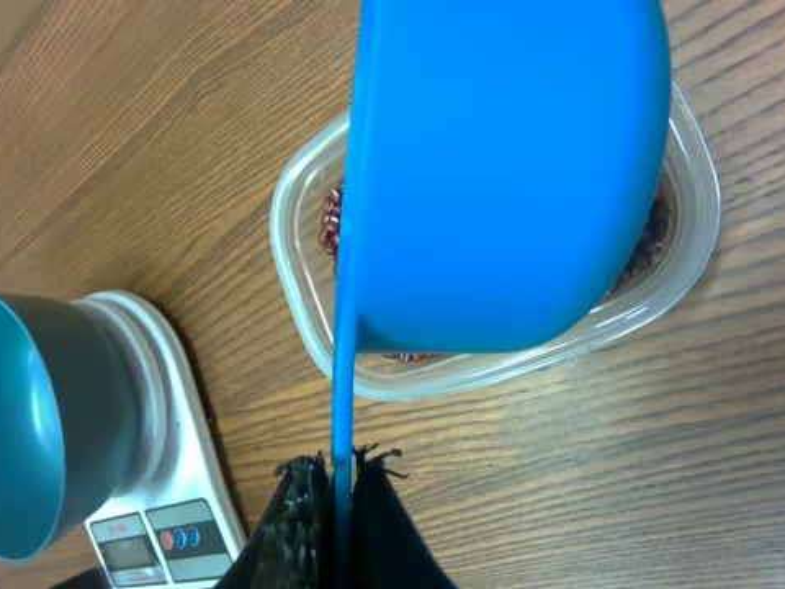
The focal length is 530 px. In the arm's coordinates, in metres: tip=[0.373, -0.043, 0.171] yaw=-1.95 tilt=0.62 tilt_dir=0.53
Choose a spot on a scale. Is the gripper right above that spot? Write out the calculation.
Scale: at (164, 529)
Going straight down, the gripper lands at: (505, 371)
Error right in the image ≈ -0.244 m
Error up in the image ≈ -0.149 m
Image right, in the arm's axes = (cos(yaw), sin(yaw)) = (cos(-1.95), sin(-1.95)) = (-0.370, -0.929)
Image up, in the arm's axes = (-sin(yaw), cos(yaw)) = (0.929, -0.370)
Move = error right × image right + error up × image up = -0.244 × (-0.370, -0.929) + (-0.149) × (0.929, -0.370) = (-0.048, 0.282) m
Goal = tip + move = (0.373, -0.043) + (-0.048, 0.282) = (0.325, 0.239) m
Length of the move = √((-0.048)² + 0.282²) = 0.286 m
Lined up (within 0.02 m)? 0.286 ≥ 0.02, so no
